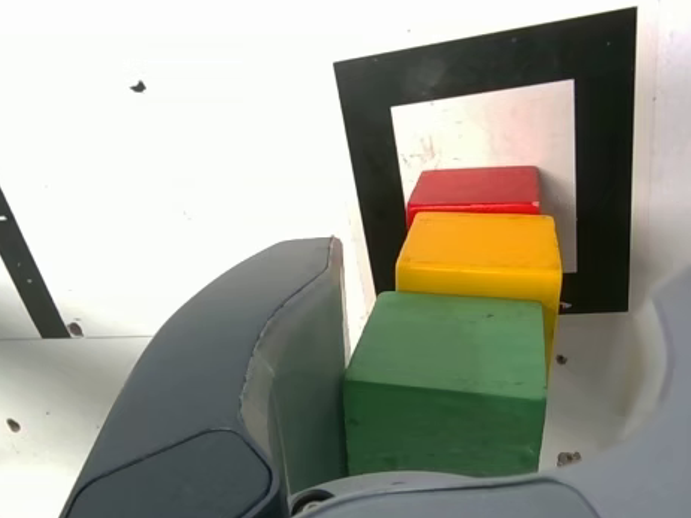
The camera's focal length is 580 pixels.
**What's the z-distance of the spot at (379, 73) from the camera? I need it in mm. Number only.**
209

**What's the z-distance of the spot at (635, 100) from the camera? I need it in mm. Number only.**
193

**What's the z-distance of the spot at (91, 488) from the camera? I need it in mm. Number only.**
68

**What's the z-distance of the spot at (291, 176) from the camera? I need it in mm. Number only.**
233

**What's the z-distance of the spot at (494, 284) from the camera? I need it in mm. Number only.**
143

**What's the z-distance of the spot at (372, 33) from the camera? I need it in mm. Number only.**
204

